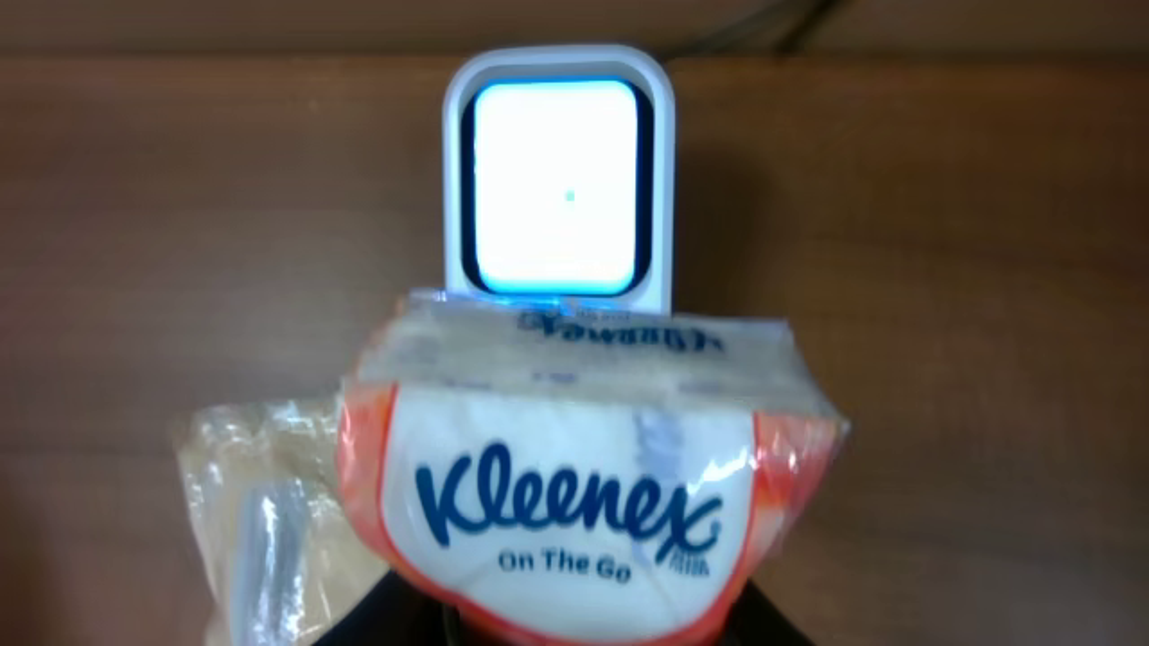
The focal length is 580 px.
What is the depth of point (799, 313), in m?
0.278
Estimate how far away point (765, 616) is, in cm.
6.0
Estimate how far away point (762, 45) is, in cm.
30.5
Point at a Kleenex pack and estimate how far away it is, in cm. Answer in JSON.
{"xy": [582, 494], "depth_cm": 5.5}
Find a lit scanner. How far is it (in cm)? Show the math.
Position in the image: (568, 174)
Opposite edges: (444, 179), (674, 179)
Apparent size = 674 - 444 = 230 px
Real size ≈ 8.9 cm
Distance from the camera = focal length · real size / apparent size = 580 · 8.9 / 230 = 22.4 cm
